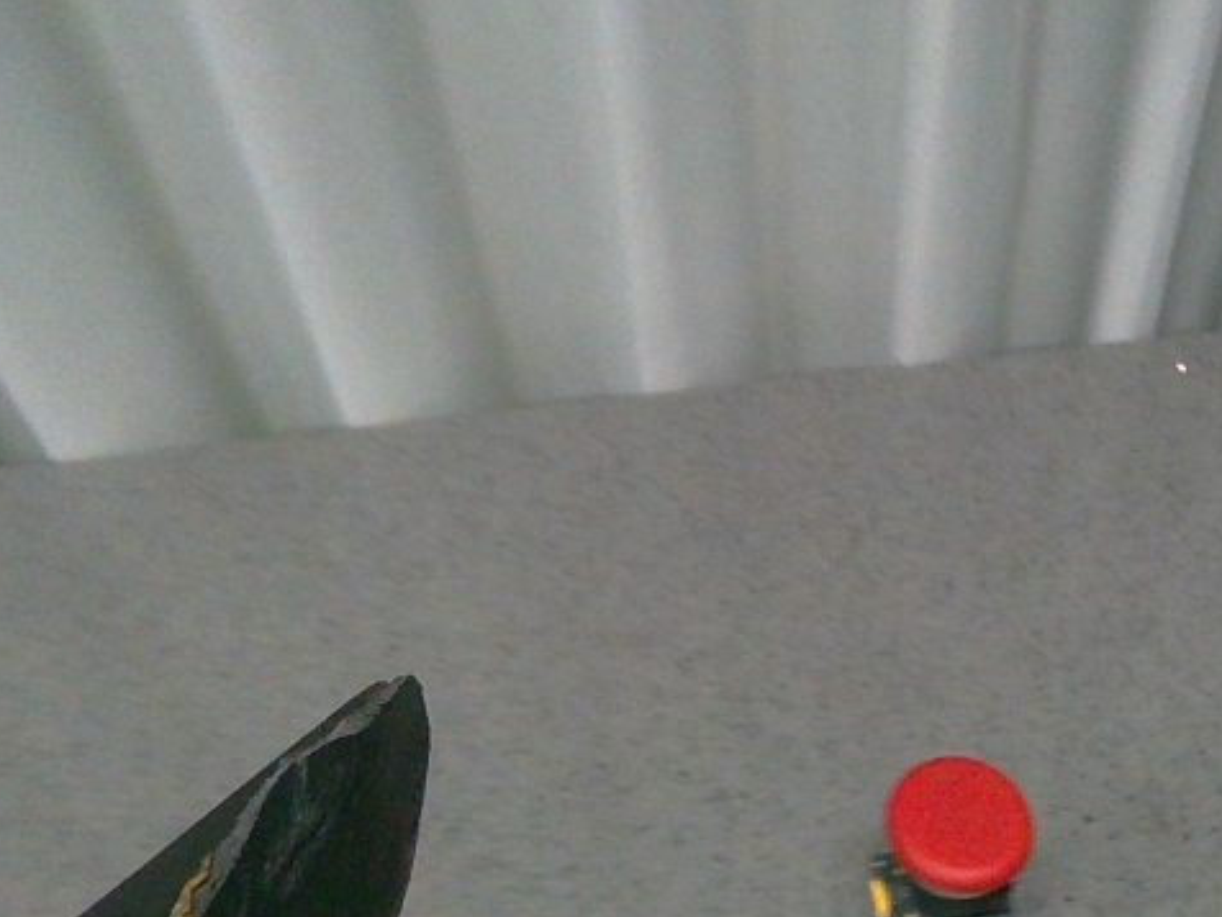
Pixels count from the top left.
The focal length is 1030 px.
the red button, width 3.7 cm
